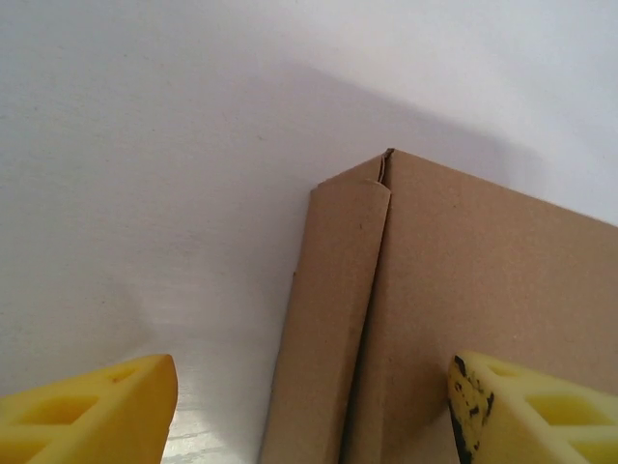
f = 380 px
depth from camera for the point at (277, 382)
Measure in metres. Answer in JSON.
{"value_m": 0.125}
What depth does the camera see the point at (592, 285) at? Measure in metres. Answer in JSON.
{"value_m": 0.136}
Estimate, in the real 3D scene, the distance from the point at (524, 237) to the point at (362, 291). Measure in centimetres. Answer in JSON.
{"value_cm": 6.5}
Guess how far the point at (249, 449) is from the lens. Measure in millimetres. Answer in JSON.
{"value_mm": 127}
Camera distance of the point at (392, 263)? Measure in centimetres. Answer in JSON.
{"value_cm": 10.3}
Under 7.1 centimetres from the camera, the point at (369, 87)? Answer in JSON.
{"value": false}
